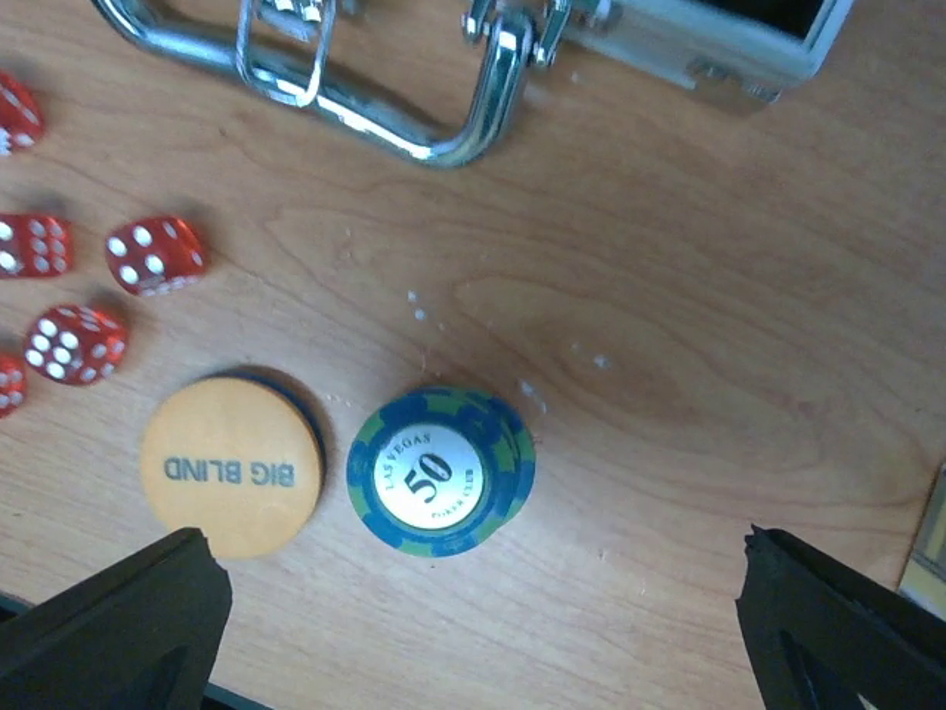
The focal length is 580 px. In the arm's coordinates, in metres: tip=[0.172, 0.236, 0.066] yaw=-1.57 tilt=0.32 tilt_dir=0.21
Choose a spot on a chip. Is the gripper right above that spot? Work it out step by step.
Chip: pixel (438, 481)
Going straight down, the gripper lands at: (493, 476)
Offset right in the picture ≈ -0.013 m
Offset up in the picture ≈ -0.002 m
Picture right, in the arm's axes = (cos(yaw), sin(yaw)) = (cos(-1.57), sin(-1.57)) = (0.001, -1.000)
Picture up, in the arm's axes = (-sin(yaw), cos(yaw)) = (1.000, 0.001)
Move = offset right × picture right + offset up × picture up = -0.013 × (0.001, -1.000) + (-0.002) × (1.000, 0.001) = (-0.002, 0.013) m
Goal = tip + move = (0.172, 0.236) + (-0.002, 0.013) = (0.170, 0.249) m
Distance to move = √((-0.002)² + 0.013²) = 0.013 m
Lined up (within 0.02 m)? 0.013 < 0.02, so yes
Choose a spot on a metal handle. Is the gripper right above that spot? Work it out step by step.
Metal handle: pixel (274, 70)
Going straight down, the gripper lands at: (493, 476)
Offset right in the picture ≈ -0.050 m
Offset up in the picture ≈ 0.092 m
Picture right, in the arm's axes = (cos(yaw), sin(yaw)) = (cos(-1.57), sin(-1.57)) = (0.001, -1.000)
Picture up, in the arm's axes = (-sin(yaw), cos(yaw)) = (1.000, 0.001)
Move = offset right × picture right + offset up × picture up = -0.050 × (0.001, -1.000) + 0.092 × (1.000, 0.001) = (0.092, 0.050) m
Goal = tip + move = (0.172, 0.236) + (0.092, 0.050) = (0.264, 0.286) m
Distance to move = √(0.092² + 0.050²) = 0.105 m
Lined up (within 0.02 m)? 0.105 ≥ 0.02, so no
